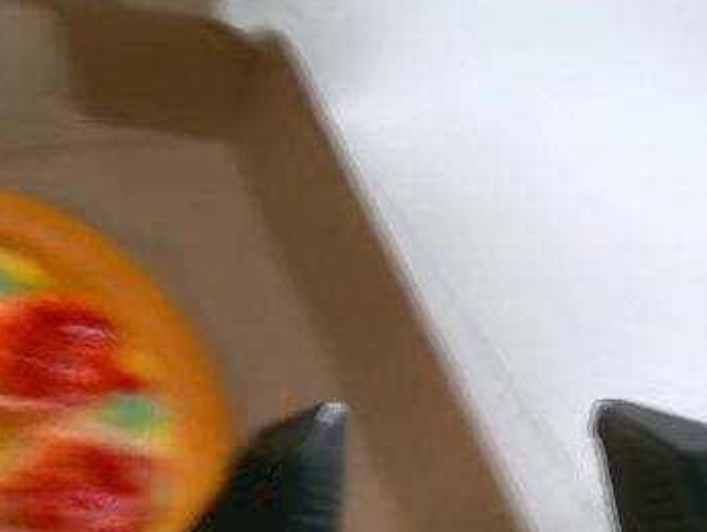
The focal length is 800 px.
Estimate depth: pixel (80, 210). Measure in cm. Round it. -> 24cm
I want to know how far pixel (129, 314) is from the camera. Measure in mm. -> 204mm
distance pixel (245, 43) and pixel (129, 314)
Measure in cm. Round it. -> 9cm
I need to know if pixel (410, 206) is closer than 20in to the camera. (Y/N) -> Y
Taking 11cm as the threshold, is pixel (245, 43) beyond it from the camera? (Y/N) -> Y
